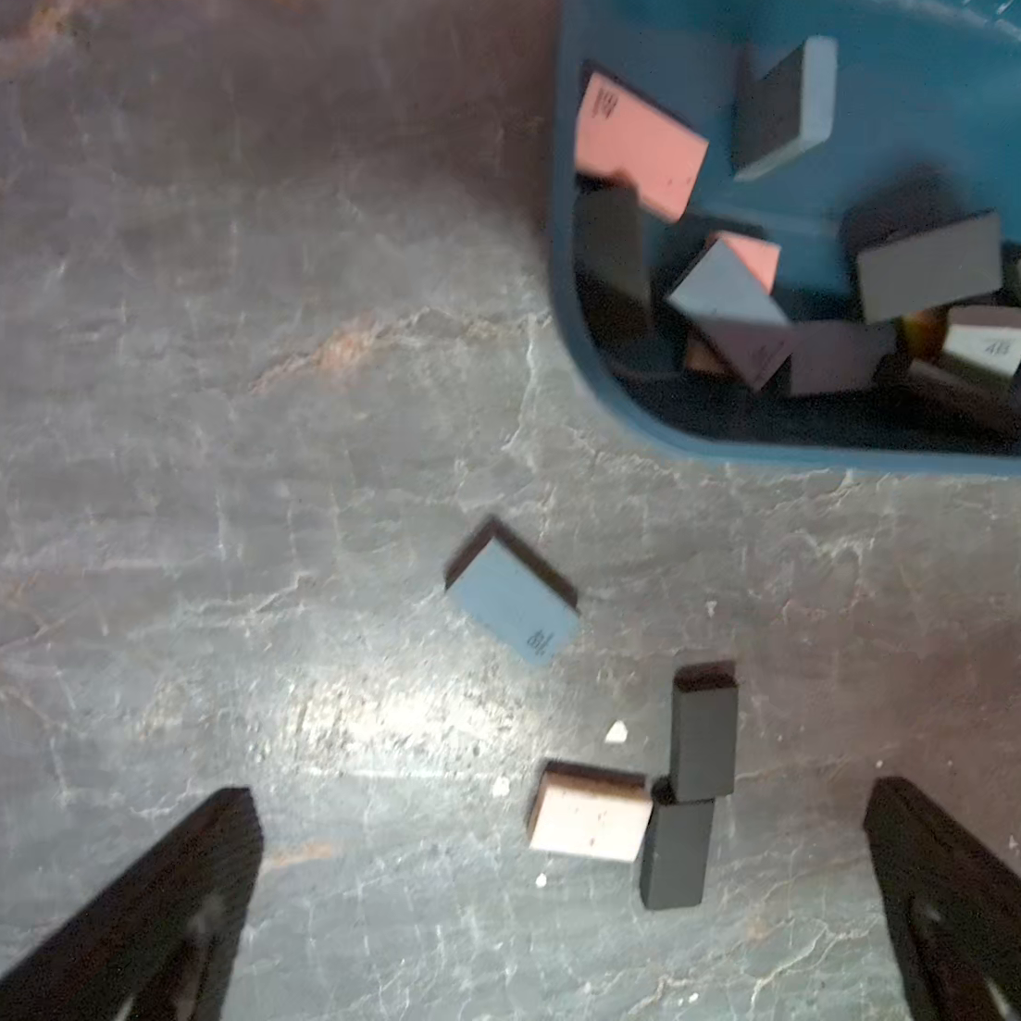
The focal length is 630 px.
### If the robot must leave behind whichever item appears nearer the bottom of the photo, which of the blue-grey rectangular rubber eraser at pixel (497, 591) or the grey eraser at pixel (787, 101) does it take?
The grey eraser

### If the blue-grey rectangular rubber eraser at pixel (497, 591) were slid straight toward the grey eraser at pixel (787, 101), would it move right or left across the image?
Right

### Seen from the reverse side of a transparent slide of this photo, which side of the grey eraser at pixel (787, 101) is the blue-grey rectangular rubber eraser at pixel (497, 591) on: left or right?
Right

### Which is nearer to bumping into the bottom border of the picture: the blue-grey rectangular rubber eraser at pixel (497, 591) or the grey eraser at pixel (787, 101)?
The blue-grey rectangular rubber eraser

